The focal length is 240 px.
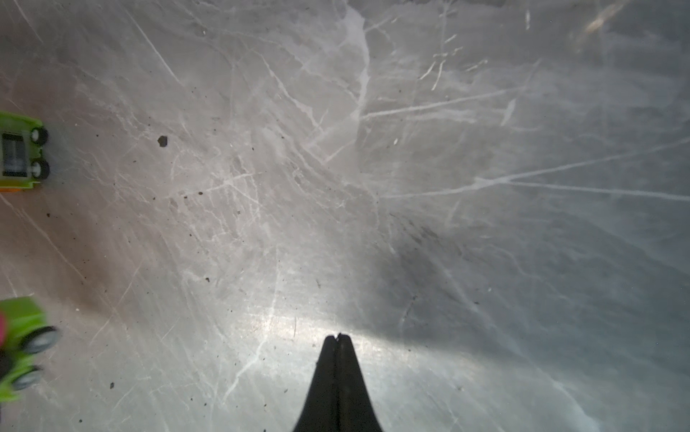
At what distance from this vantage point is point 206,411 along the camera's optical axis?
149mm

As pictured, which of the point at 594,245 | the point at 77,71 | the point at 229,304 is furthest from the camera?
the point at 77,71

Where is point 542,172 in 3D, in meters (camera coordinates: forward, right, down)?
(0.105, 0.089, -0.015)

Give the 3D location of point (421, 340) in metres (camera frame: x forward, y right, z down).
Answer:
(0.118, 0.041, 0.060)

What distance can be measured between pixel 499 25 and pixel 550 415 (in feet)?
0.532

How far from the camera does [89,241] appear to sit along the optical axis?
16.9cm

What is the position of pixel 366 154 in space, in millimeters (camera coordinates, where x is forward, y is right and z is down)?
(122, 15, -26)

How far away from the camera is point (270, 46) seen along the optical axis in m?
0.133

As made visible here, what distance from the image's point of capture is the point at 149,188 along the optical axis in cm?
15.5

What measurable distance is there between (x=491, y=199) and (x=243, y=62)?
14.6cm

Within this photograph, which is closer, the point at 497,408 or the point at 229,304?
the point at 497,408

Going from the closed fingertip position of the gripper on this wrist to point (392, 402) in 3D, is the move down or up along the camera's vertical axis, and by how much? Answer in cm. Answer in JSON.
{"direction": "down", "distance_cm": 4.1}

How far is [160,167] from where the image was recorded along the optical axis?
15.3 cm

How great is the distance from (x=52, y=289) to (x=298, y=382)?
0.198 meters

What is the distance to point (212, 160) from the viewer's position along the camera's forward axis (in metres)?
0.144

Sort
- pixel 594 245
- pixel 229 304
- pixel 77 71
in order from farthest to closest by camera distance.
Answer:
pixel 77 71, pixel 229 304, pixel 594 245

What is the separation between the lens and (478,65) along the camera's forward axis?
0.359ft

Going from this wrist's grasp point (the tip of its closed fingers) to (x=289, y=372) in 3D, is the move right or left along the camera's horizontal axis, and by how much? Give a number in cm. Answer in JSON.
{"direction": "left", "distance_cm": 2.5}

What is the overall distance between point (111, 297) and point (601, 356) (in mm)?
272

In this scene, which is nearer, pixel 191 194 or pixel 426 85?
pixel 426 85

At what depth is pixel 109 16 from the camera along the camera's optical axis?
0.524ft

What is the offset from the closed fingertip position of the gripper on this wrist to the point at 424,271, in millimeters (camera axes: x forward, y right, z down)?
(23, 44, -22)

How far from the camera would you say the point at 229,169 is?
5.55 inches

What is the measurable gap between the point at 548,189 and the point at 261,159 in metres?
0.139

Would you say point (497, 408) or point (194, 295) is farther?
point (194, 295)

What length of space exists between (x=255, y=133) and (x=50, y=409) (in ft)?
0.835

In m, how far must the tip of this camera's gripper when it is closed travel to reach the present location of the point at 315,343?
0.042
